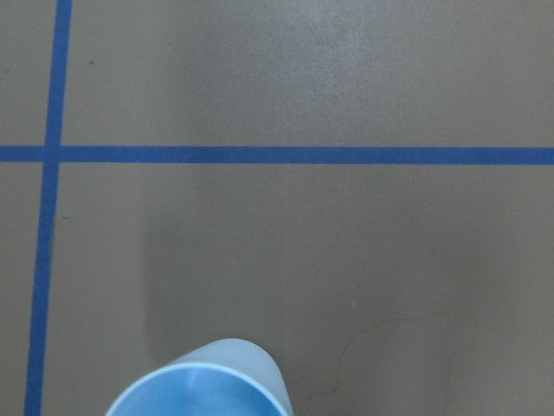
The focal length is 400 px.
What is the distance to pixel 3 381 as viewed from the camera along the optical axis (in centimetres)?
22.9

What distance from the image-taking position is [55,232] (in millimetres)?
235

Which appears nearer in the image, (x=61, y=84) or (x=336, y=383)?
(x=336, y=383)

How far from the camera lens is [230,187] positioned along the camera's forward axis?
0.233 meters

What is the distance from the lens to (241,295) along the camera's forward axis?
227 millimetres

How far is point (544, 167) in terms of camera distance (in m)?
0.225

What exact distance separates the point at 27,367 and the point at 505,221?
0.286 meters

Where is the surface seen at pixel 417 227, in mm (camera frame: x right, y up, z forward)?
(79, -12, 226)

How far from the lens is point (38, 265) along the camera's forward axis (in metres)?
0.234

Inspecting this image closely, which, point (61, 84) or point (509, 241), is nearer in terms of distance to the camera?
point (509, 241)

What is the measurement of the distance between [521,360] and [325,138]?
163 mm

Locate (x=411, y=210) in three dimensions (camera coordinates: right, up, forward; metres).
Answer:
(0.076, -0.002, 0.227)

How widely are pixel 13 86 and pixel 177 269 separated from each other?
153mm

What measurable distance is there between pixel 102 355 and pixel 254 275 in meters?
0.099

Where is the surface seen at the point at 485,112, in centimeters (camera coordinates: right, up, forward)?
(12.0, 5.4, 23.0)

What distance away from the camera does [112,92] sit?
9.51 inches

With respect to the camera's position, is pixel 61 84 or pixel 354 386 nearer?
pixel 354 386

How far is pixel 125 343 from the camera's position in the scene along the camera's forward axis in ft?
0.748

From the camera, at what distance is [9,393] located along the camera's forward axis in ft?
0.749

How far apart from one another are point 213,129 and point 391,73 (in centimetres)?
11.0

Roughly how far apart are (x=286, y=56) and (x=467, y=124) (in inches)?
4.41
